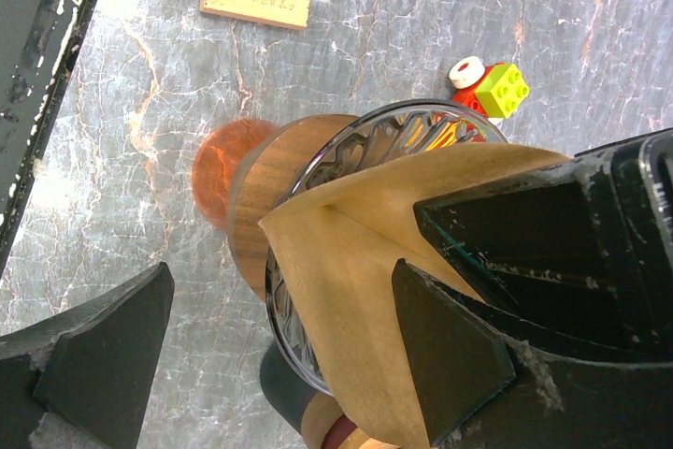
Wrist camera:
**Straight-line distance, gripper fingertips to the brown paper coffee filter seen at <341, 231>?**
Something like 3 cm.

